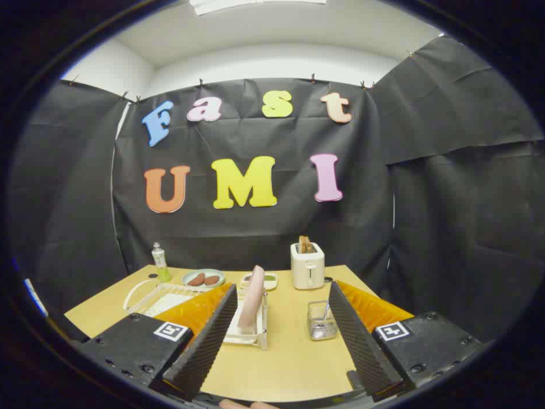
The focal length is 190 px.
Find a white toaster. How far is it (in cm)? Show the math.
Pixel: (307, 265)
Edge pixels: (291, 266), (324, 265)
Apparent size = √((324 - 291)² + (266 - 265)²) = 33 px
Actual size ≈ 12.2 cm
Depth = focal length × actual size / apparent size = 190 × 12.2 / 33 = 70.2 cm
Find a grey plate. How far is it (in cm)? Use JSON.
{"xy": [203, 279], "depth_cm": 72.3}
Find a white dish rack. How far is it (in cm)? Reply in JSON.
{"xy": [254, 337], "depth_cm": 34.5}
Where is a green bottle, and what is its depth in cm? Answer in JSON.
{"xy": [160, 263], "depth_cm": 66.5}
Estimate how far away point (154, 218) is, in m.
0.89
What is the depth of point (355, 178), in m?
1.01
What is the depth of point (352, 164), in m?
1.00
